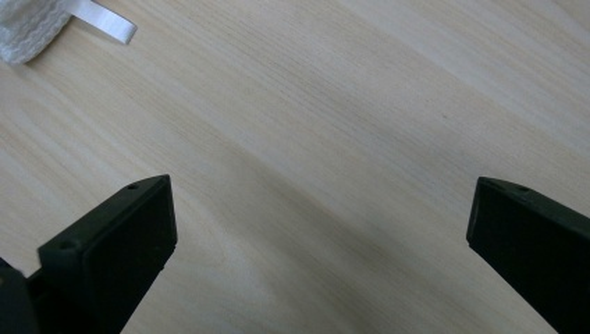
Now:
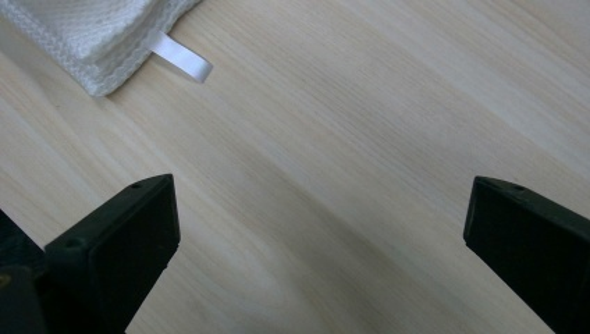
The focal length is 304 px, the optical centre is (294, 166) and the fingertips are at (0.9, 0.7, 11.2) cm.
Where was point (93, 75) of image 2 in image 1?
[5, 40]
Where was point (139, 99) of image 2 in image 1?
[62, 65]
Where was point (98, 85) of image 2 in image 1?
[12, 51]
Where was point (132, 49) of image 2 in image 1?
[47, 11]
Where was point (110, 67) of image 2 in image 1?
[23, 30]
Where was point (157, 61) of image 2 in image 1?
[78, 26]
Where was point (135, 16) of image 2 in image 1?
out of view
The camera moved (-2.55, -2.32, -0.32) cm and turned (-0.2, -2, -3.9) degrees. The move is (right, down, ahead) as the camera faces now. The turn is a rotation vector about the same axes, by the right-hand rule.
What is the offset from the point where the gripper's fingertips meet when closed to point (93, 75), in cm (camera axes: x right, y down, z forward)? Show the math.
Same point in image 1: (5, 40)
Lens distortion: small
With the camera's turn undone = (5, 40) rotated by (0.2, 2, 3.9) degrees = (33, 24)
Shift in x = 33 - 93 = -60 px
Pixels from centre = 33 - 294 = -261 px
Depth = (focal length * move right - pixels from centre * move ahead) / shift = (304 * (-2.55) - (-261) * (-0.32)) / (-60) = (-775.2 - 83.52) / (-60) = -858.72 / (-60) = 14.3 cm
Right of the camera = (x - centre x) * depth / focal length = (93 - 294) * 14.3 / 304 = -9.5 cm
Down from the camera = (y - centre y) * depth / focal length = (75 - 166) * 14.3 / 304 = -4.3 cm
Offset = (right, down, depth) - fingertips = (-9.5, -4.3, 14.3) - (0.9, 0.7, 11.2) = (-10.4, -5.0, 3.1) cm
Is that point where the fingertips would close? no
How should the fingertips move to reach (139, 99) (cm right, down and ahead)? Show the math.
Same point in image 1: (62, 65)
Lens distortion: small
With the camera's turn undone = (62, 65) rotated by (0.2, 2, 3.9) degrees = (85, 52)
Shift in x = 85 - 139 = -54 px
Pixels from centre = 85 - 294 = -209 px
Depth = (focal length * move right - pixels from centre * move ahead) / shift = (304 * (-2.55) - (-209) * (-0.32)) / (-54) = (-775.2 - 66.88) / (-54) = -842.08 / (-54) = 15.6 cm
Right of the camera = (x - centre x) * depth / focal length = (139 - 294) * 15.6 / 304 = -8.0 cm
Down from the camera = (y - centre y) * depth / focal length = (99 - 166) * 15.6 / 304 = -3.4 cm
Offset = (right, down, depth) - fingertips = (-8.0, -3.4, 15.6) - (0.9, 0.7, 11.2) = (-8.9, -4.1, 4.4) cm
Is that point where the fingertips would close? no
